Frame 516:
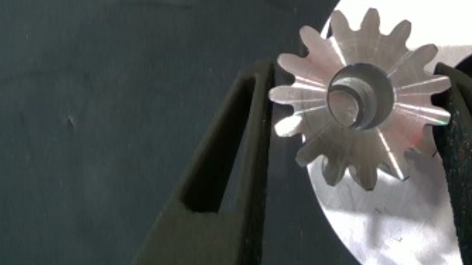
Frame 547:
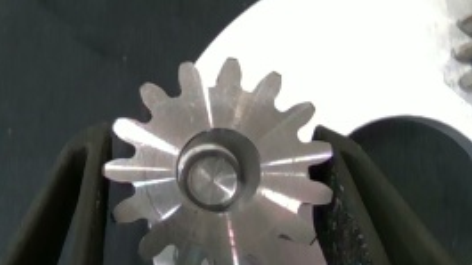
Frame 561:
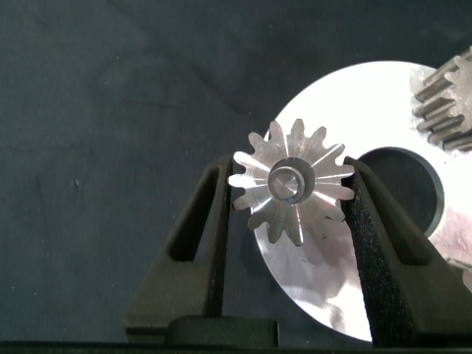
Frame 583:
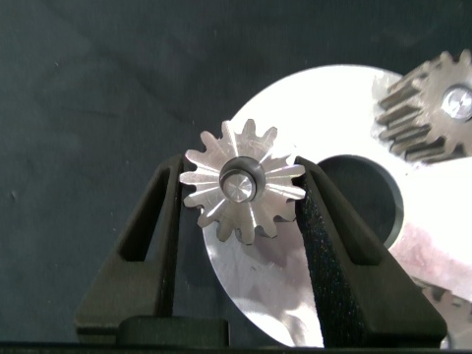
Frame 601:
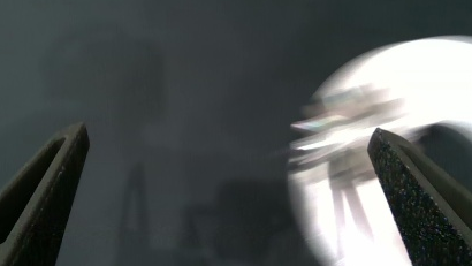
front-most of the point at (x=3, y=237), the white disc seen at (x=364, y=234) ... The point at (x=3, y=237).
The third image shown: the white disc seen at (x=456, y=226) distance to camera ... 0.15 meters.
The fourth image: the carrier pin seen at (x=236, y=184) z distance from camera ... 0.11 meters.
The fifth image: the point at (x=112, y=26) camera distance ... 0.20 meters.
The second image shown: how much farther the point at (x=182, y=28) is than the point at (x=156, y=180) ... 0.06 meters.
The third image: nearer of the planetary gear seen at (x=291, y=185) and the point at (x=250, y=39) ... The planetary gear seen at (x=291, y=185).
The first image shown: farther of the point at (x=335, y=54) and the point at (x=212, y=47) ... The point at (x=212, y=47).
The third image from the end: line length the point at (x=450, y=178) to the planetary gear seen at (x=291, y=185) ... 0.10 meters.
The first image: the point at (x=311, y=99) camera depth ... 0.10 meters.
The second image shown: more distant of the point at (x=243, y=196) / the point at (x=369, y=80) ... The point at (x=369, y=80).
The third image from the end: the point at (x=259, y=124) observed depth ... 0.17 meters.
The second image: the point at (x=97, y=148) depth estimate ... 0.11 meters.
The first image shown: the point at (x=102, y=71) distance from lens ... 0.19 meters.
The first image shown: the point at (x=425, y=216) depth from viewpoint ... 0.15 meters.
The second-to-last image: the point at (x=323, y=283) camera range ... 0.09 meters.
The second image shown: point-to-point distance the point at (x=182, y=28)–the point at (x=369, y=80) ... 0.05 meters.
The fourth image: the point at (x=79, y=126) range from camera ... 0.16 meters.
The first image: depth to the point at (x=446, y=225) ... 0.15 meters.
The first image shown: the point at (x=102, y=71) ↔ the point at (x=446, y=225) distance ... 0.14 meters.
